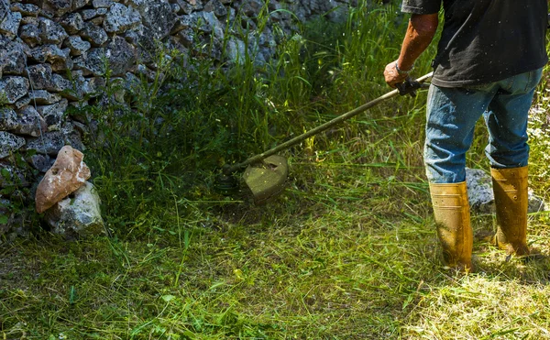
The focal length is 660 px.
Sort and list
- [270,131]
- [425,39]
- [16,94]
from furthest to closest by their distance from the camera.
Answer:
[270,131] > [16,94] > [425,39]

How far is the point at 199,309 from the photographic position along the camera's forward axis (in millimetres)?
3396

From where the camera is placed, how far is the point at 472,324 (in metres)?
3.26

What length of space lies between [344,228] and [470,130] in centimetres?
121

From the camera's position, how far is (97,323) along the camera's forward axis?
3.29 metres

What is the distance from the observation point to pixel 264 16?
5152 mm

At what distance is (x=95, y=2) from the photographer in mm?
4180

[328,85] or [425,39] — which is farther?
[328,85]

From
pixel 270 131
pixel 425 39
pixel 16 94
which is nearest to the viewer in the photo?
pixel 425 39

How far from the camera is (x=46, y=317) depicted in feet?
10.8

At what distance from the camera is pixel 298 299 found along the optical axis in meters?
3.56

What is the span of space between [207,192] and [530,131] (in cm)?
225

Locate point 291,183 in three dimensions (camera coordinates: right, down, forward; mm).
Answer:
(114, 98, 4676)

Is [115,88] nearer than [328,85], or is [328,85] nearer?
[115,88]

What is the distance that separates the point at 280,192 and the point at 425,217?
100cm

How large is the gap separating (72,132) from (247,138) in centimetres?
121

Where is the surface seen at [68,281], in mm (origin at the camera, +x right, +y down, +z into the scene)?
(-1125, 609, 3570)

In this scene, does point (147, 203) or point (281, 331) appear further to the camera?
point (147, 203)

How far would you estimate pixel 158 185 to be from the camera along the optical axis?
4215 mm

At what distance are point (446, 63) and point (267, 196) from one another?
1588 millimetres

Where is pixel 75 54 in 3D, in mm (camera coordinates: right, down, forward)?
(-1257, -728, 4137)

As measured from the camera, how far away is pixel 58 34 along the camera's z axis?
13.0 feet

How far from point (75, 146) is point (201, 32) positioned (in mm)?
1290
